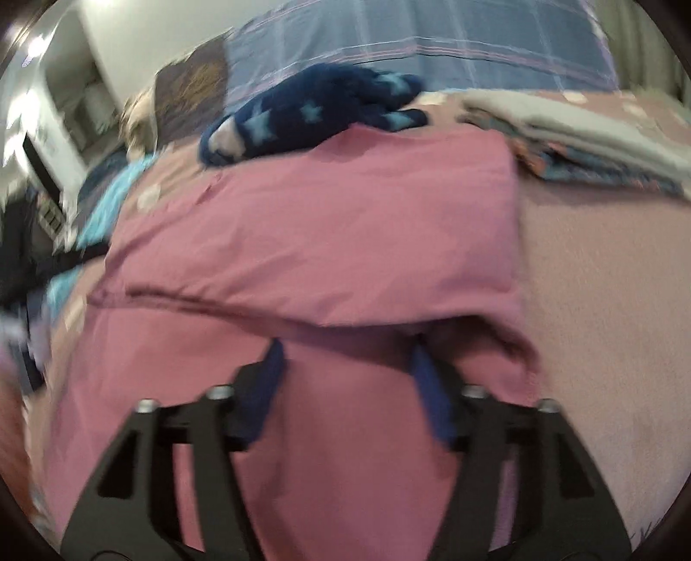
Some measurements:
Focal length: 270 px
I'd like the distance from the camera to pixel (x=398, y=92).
roughly 26.3cm
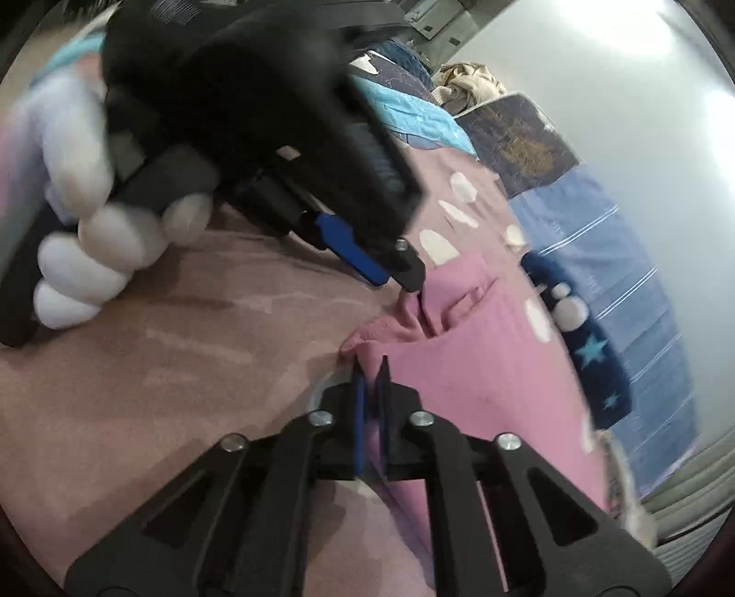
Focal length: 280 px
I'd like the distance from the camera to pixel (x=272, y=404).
roughly 9.6cm
